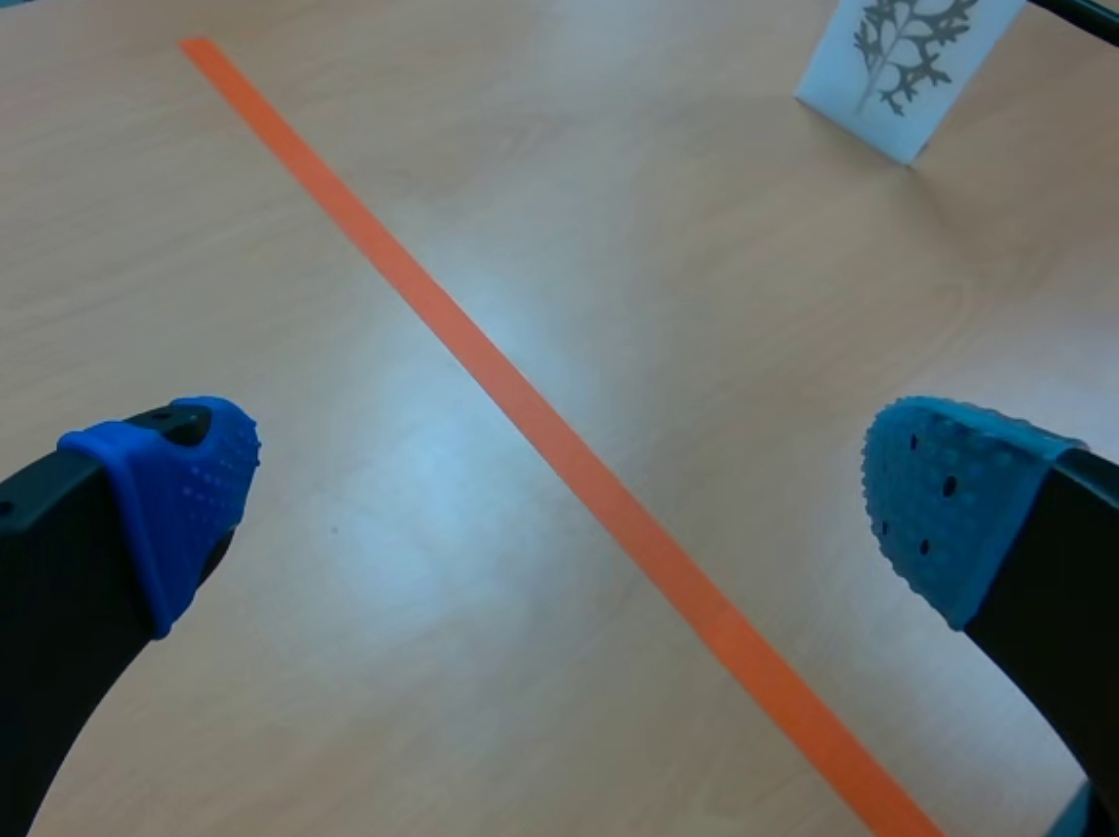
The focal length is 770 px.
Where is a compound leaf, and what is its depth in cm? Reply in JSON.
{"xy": [924, 22], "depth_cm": 43.1}
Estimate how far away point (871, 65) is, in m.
0.466
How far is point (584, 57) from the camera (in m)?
0.524
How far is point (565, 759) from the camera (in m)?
0.270
